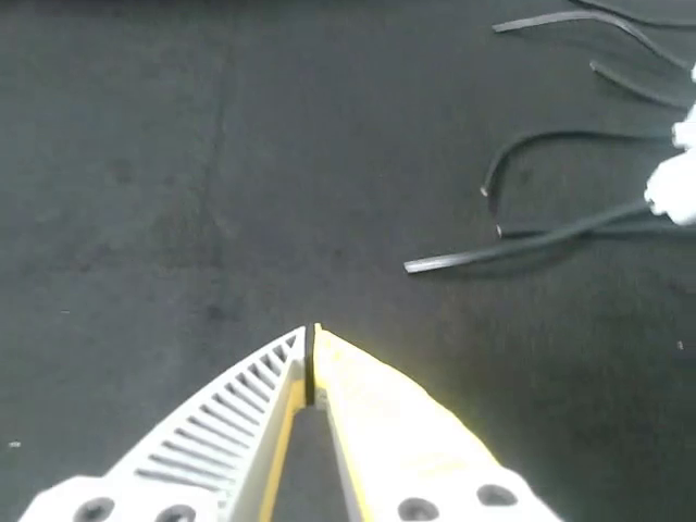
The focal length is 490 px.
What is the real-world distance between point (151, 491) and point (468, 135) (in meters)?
0.255

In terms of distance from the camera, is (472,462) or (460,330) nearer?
(472,462)

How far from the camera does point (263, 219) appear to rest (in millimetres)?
264

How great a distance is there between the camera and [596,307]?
0.225 meters

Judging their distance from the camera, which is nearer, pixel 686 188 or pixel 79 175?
pixel 686 188

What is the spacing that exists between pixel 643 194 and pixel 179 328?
24.1 cm

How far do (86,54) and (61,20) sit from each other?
4.9cm

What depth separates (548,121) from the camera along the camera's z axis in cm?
28.3

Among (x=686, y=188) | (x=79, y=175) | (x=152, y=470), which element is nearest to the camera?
(x=152, y=470)

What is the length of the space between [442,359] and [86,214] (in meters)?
0.205

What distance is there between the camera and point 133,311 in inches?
9.58

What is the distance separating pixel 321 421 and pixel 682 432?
0.145 metres

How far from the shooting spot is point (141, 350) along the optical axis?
0.232 m

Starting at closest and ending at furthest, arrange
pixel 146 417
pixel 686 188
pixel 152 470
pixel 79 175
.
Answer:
pixel 152 470, pixel 146 417, pixel 686 188, pixel 79 175

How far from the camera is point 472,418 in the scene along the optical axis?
0.206m

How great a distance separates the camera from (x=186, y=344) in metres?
0.232

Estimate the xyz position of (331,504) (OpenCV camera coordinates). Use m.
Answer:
(-0.002, 0.097, 0.194)

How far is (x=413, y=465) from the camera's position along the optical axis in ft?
0.261

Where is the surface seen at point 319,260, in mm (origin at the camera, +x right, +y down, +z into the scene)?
(-9, 3, 249)

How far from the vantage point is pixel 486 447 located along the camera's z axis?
7.89 inches

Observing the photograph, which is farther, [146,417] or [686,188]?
[686,188]

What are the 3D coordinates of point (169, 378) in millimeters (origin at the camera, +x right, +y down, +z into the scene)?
(-75, 56, 224)

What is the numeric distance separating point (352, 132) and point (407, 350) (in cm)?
13.5
